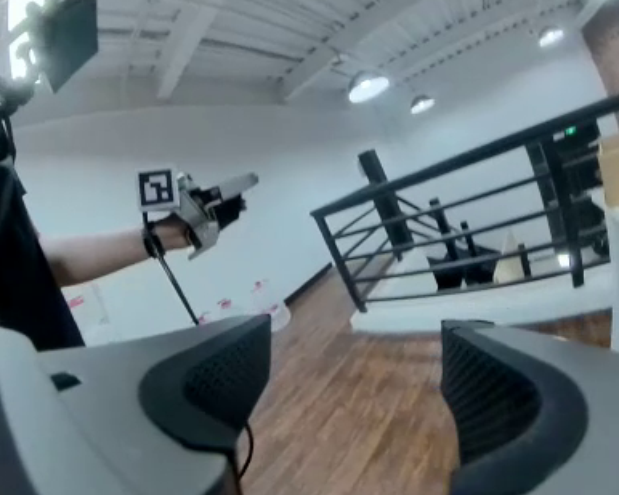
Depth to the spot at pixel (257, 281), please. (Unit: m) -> Approximately 2.794 m.
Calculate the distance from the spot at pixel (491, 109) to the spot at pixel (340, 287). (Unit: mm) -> Roughly 5193 mm in a straight line.
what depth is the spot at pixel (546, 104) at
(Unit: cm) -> It's roughly 306.6 cm from the lens.
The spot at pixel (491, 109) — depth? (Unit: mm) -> Estimated at 3890 mm.
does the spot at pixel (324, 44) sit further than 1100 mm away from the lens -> yes
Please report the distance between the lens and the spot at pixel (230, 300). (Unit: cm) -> About 253.4 cm from the camera.
